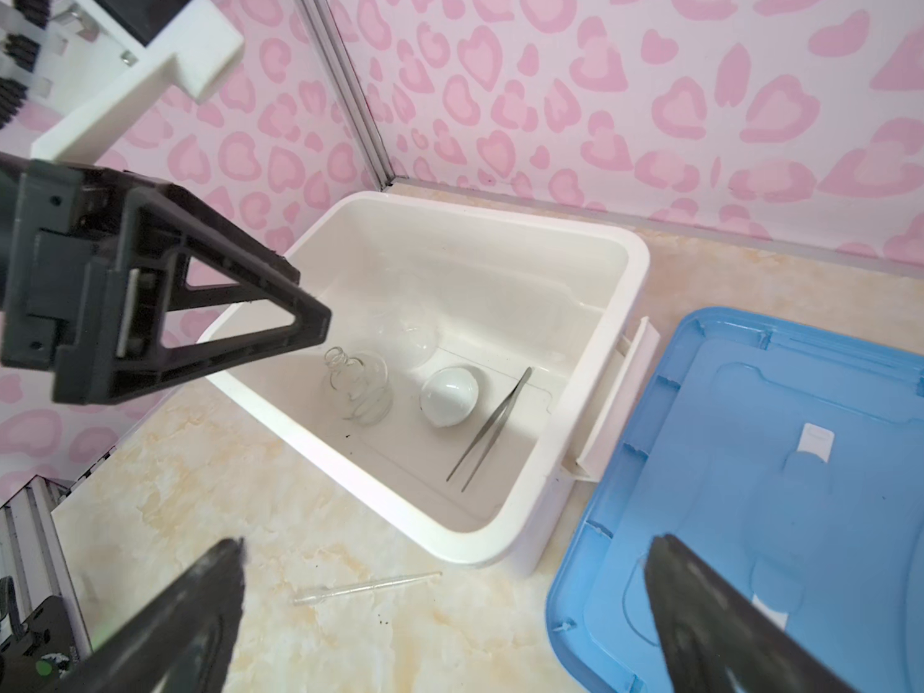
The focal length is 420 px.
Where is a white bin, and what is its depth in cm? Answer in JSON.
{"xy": [527, 283], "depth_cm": 37.8}
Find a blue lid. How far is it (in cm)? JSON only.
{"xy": [874, 531], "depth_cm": 28.3}
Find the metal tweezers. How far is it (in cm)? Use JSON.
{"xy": [502, 410], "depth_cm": 43.0}
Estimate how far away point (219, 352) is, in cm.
15.7
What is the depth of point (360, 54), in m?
0.704
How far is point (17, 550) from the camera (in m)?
0.516
